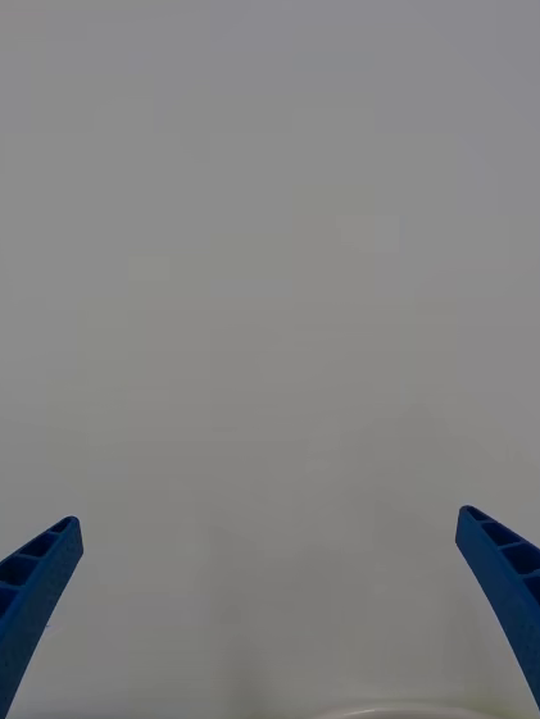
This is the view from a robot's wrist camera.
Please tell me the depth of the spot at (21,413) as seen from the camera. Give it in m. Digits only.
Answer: 0.259
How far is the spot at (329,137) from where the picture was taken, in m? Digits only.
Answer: 0.220
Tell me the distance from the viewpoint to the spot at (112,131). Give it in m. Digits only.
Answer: 0.237
